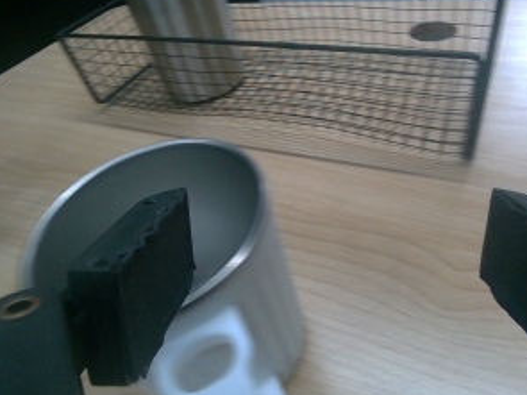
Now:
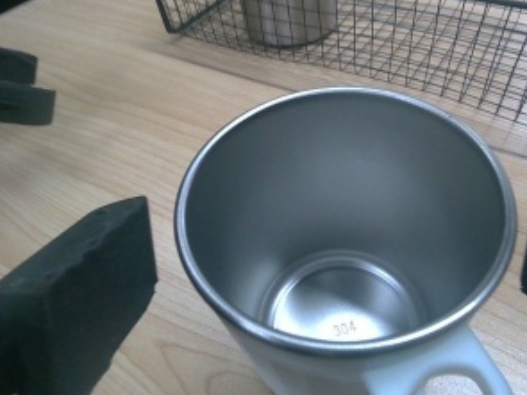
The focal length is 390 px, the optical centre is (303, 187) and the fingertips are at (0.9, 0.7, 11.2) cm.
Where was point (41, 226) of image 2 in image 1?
out of view
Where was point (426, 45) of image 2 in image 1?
[317, 88]
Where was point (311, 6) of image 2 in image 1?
[218, 68]
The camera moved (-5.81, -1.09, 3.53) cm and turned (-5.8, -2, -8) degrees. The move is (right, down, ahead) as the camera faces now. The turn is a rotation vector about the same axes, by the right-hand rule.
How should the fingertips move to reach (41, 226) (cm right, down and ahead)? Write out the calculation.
In image 1: out of view, so can't triangulate
Depth by eye ≈ 23.5 cm
Right of the camera = (x − centre x) × depth / focal length = (41 − 303) × 23.5 / 390 = -15.8 cm
Down from the camera = (y − centre y) × depth / focal length = (226 − 187) × 23.5 / 390 = 2.4 cm
Offset = (right, down, depth) − fingertips = (-15.8, 2.4, 23.5) − (0.9, 0.7, 11.2) = (-16.7, 1.7, 12.3) cm
Is that point where the fingertips would close? no
